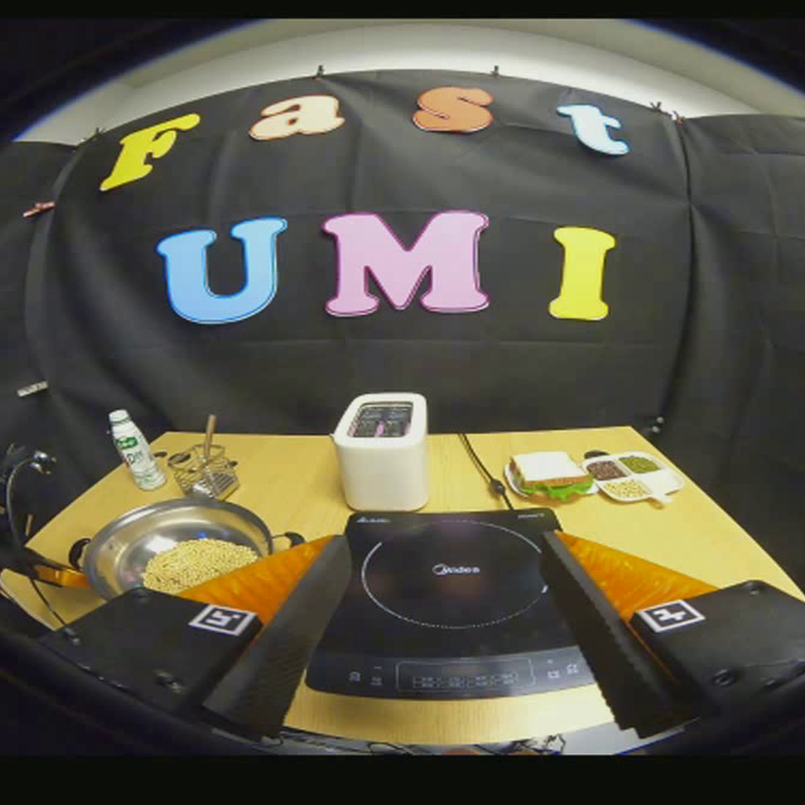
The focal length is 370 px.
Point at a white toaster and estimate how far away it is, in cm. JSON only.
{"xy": [379, 433], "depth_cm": 48.8}
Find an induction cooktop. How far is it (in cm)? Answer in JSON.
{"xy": [449, 632], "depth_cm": 26.0}
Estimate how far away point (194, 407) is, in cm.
74.5
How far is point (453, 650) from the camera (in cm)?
23.8
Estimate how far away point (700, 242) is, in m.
0.64
